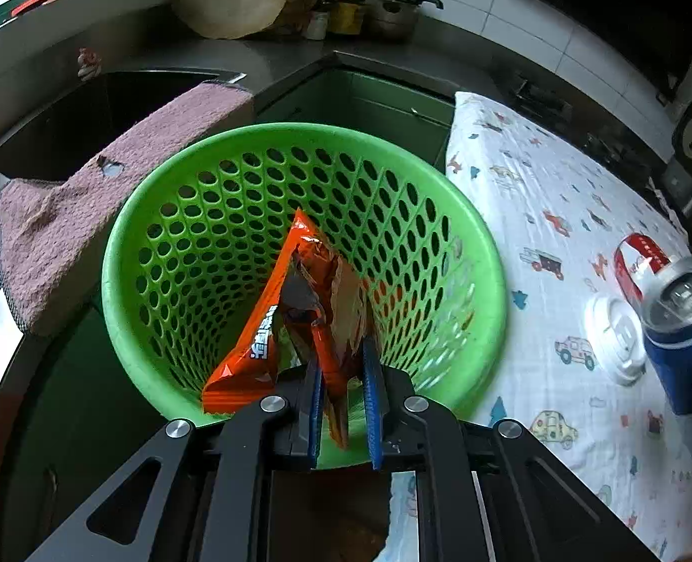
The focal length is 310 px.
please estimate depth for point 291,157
The camera is 27.5 cm from point 291,157.
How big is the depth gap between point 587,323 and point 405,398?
Close to 12.4 cm.
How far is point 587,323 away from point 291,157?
Estimated: 31.3 cm.
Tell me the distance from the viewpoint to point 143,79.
38.9 cm or so.
